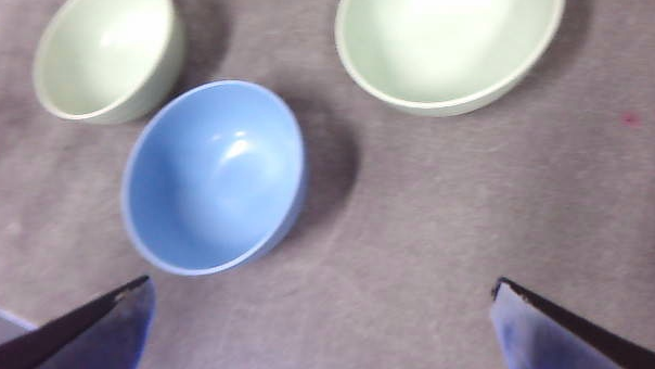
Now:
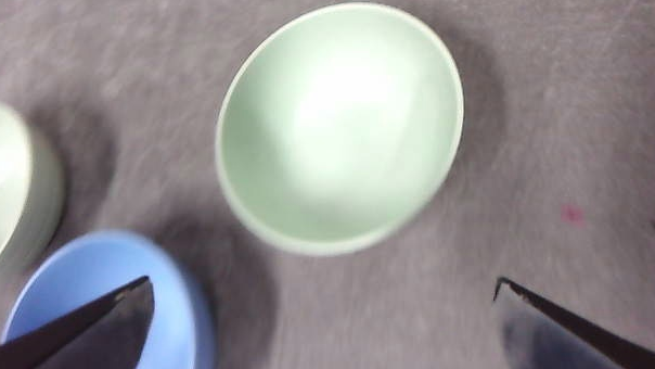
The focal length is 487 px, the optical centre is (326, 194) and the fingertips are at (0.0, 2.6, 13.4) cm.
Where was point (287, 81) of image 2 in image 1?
out of view
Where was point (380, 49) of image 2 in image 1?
out of view
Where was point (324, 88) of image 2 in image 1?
out of view
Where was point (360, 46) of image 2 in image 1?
out of view
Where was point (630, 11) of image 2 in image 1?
out of view
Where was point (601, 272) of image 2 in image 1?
[646, 165]
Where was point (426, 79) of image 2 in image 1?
out of view
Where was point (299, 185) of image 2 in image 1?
[396, 71]
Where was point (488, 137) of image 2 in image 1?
[569, 51]
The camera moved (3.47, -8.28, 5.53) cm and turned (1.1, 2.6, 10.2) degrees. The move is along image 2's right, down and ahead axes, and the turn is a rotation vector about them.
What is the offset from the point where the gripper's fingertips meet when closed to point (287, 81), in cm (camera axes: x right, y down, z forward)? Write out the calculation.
Same point in image 1: out of view, so can't triangulate
Estimated depth ≈ 30.7 cm
Right of the camera = (x - centre x) * depth / focal length = (287 - 326) * 30.7 / 487 = -2.5 cm
Down from the camera = (y - centre y) * depth / focal length = (81 - 194) * 30.7 / 487 = -7.1 cm
Offset = (right, down, depth) - fingertips = (-2.5, -7.1, 30.7) - (0.0, 2.6, 13.4) = (-2.5, -9.7, 17.3) cm
Would closing now pinch that exact spot? no
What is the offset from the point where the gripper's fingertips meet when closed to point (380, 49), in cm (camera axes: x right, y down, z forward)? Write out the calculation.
Same point in image 1: out of view, so can't triangulate
Estimated depth ≈ 28.5 cm
Right of the camera = (x - centre x) * depth / focal length = (380 - 326) * 28.5 / 487 = 3.2 cm
Down from the camera = (y - centre y) * depth / focal length = (49 - 194) * 28.5 / 487 = -8.5 cm
Offset = (right, down, depth) - fingertips = (3.2, -8.5, 28.5) - (0.0, 2.6, 13.4) = (3.2, -11.1, 15.1) cm
Would closing now pinch that exact spot? no
